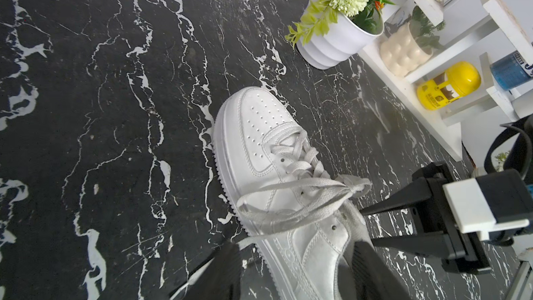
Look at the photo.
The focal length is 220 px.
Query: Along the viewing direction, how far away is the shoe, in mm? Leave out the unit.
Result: 204
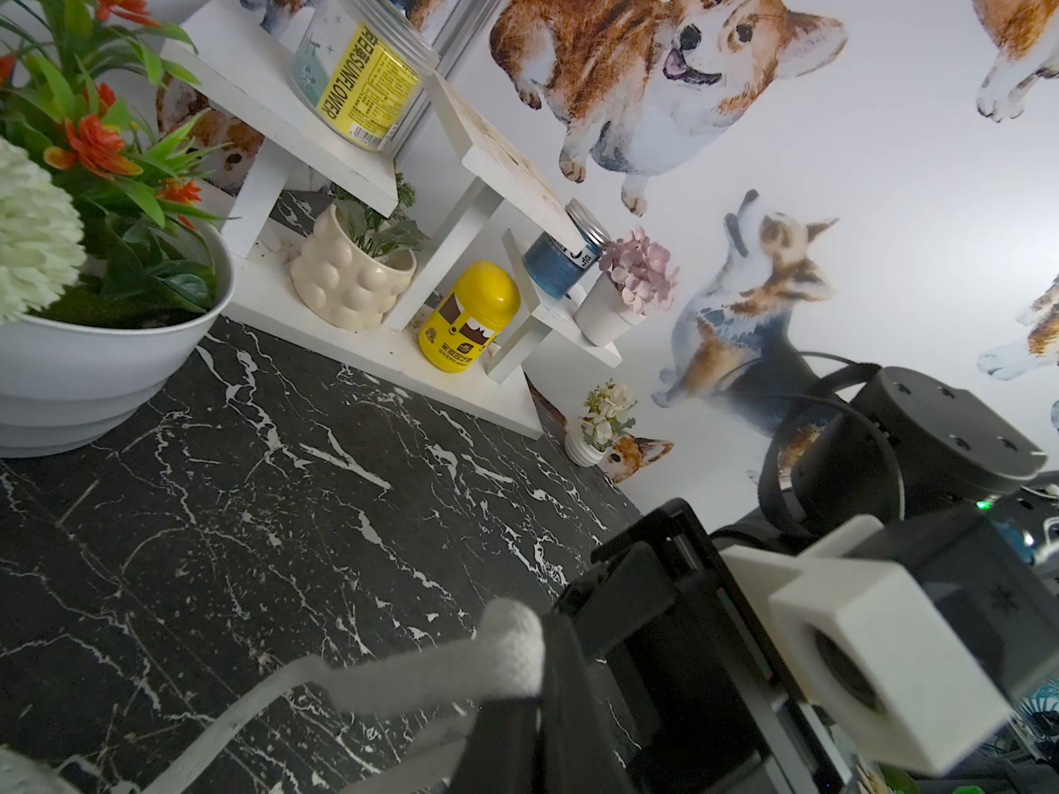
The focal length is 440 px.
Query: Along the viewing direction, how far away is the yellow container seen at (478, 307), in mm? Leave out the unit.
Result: 483
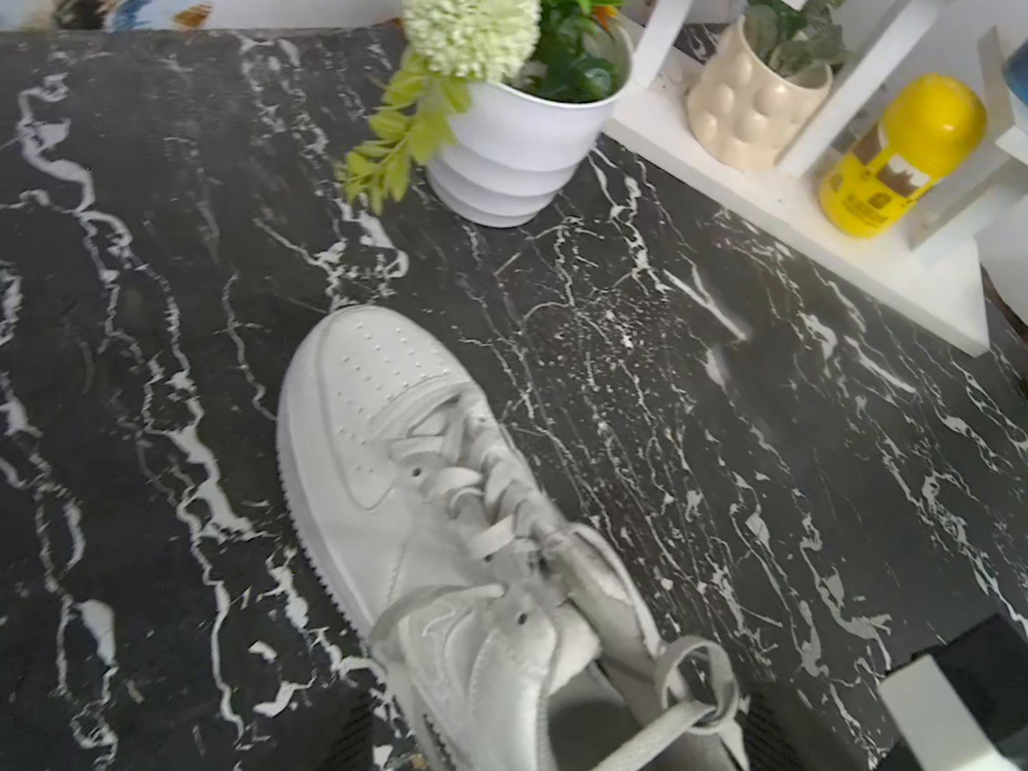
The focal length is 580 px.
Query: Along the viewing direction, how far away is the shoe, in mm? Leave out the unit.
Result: 199
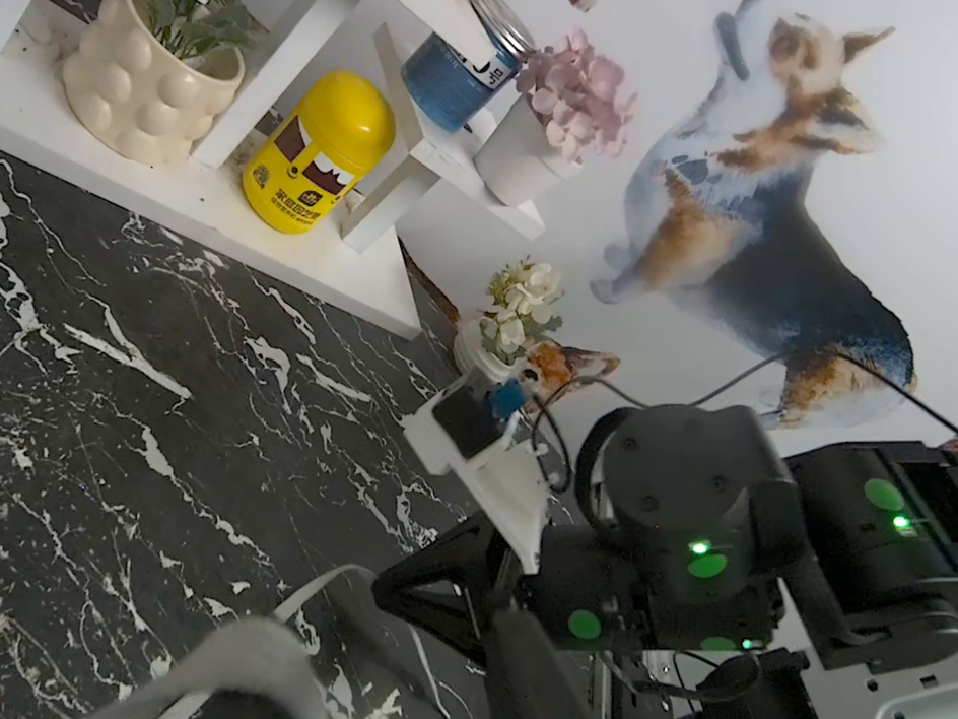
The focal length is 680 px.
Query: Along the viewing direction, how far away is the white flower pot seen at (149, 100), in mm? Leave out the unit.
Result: 436
